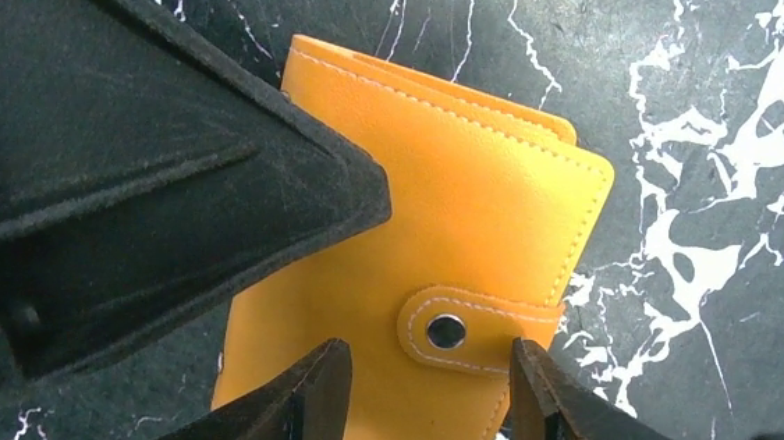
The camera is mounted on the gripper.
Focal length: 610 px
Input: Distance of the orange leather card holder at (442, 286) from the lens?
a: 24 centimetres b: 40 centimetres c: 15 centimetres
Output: c
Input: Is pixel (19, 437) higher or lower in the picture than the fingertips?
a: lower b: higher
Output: a
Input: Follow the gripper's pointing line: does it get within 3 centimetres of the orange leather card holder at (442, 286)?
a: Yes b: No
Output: a
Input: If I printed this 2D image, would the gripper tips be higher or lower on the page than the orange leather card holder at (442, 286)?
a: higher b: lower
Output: b
